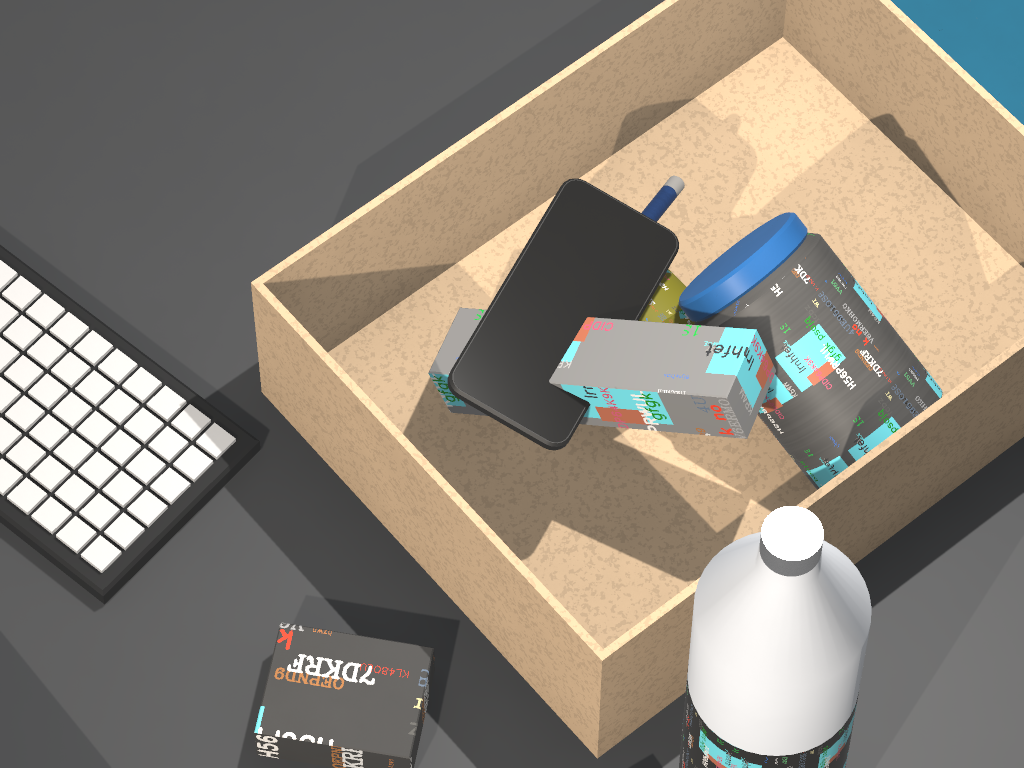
<question>how far apart the bottle at column 775, row 651 and the spot at column 568, row 147
(Unit: feet)</question>
<answer>Around 1.6ft</answer>
<question>Along the viewing direction, how far away is the bottle at column 775, row 651? (Unit: feet)</question>
<answer>Around 6.5ft</answer>
<question>From the viewpoint of this shot, is the phone at column 552, row 305 under 15ft away? Answer yes or no.</question>
<answer>Yes</answer>
<question>Any idea how far the spot at column 37, row 13 is from the box at column 344, row 699? (Unit: feet)</question>
<answer>Around 1.7ft</answer>
<question>distance camera the spot at column 672, row 103
(Unit: feet)</question>
<answer>Around 8.0ft</answer>
